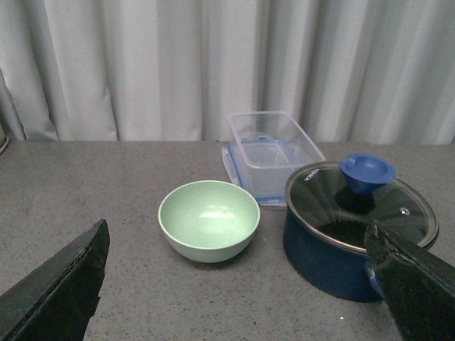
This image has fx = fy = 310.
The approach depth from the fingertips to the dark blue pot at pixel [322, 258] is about 16.1 centimetres.
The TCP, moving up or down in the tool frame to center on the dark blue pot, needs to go 19.5 centimetres down.
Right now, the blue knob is 27.8 centimetres from the gripper tips.
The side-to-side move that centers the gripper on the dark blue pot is 11.9 centimetres right.
